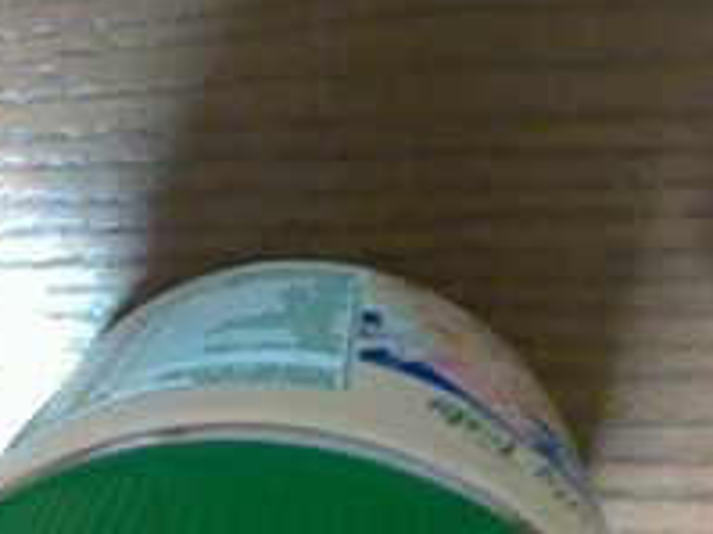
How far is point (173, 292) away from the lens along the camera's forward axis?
0.451 feet

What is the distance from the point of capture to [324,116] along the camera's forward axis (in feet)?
0.446

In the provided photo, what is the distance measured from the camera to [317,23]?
5.27 inches

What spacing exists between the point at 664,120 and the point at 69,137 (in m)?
0.068

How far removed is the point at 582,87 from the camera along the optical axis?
0.135 meters

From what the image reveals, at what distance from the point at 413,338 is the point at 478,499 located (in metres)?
0.031

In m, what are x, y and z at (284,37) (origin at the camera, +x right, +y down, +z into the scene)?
(-0.008, -0.026, 0.134)

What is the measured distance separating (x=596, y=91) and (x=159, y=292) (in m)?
0.056

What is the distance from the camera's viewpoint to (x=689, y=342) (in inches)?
5.53

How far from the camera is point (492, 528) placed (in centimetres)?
7.8

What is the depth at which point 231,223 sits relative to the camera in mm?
139

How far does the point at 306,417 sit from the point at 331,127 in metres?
0.058

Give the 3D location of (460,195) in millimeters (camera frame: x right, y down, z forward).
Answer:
(12, -8, 137)

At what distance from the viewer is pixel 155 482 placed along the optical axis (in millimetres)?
74

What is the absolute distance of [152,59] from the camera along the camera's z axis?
0.443ft

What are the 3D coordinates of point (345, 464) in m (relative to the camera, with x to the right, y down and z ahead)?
(-0.001, 0.013, 0.078)

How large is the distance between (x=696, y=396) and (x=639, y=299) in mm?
14

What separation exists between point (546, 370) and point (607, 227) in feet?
0.060
